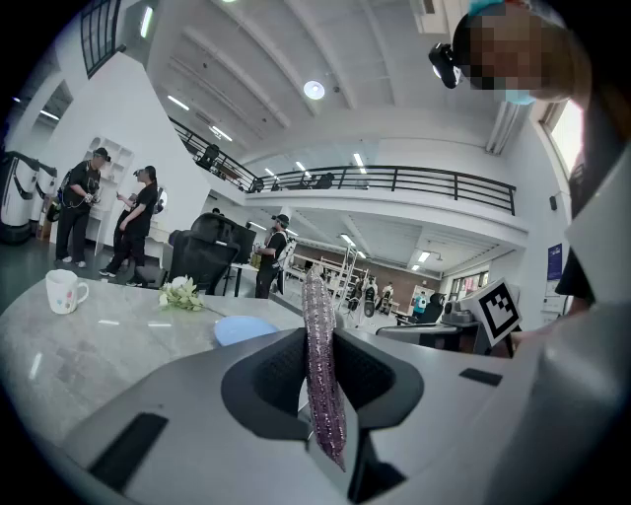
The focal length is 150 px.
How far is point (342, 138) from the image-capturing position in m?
3.518

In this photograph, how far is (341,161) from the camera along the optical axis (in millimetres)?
3876

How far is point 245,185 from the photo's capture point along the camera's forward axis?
5019mm

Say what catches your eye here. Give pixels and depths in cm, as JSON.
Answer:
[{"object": "plate", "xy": [245, 328], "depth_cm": 50.3}]

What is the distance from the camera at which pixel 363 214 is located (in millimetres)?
2961

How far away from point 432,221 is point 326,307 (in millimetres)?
2847

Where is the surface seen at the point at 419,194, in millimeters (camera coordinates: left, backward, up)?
(-1812, -2246, 1070)

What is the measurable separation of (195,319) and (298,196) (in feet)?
12.216

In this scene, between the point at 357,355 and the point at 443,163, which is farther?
the point at 443,163

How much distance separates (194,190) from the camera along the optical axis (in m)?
2.689

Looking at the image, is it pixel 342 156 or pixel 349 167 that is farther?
pixel 342 156

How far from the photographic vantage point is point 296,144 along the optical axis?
13.732 feet

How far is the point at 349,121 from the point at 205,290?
4.993 metres

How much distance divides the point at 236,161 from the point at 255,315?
6.066 m

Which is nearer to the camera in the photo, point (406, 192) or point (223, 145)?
point (406, 192)

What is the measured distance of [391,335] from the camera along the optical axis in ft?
0.564

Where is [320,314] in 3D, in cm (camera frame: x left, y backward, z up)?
(-0.2, -10.3, -4.3)

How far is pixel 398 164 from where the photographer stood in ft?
8.989
